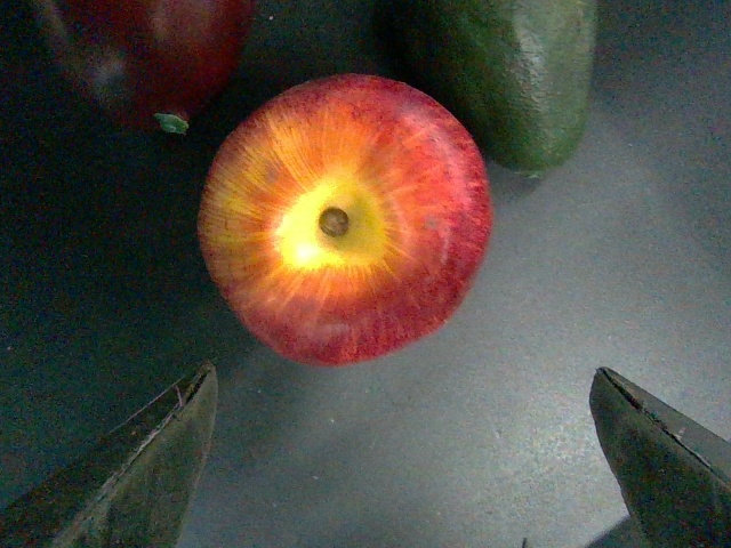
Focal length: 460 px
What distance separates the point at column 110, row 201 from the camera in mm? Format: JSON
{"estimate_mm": 169}
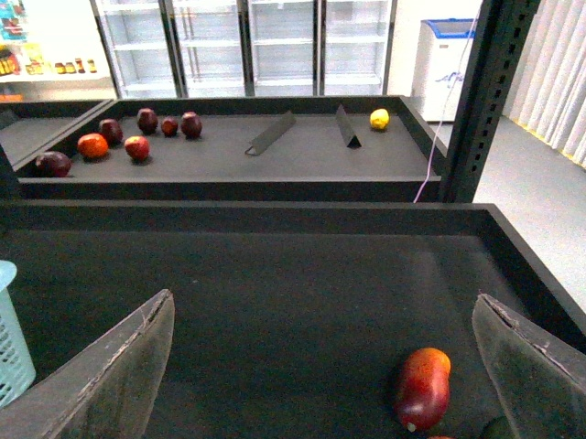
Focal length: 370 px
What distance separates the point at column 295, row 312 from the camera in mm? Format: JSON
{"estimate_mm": 634}
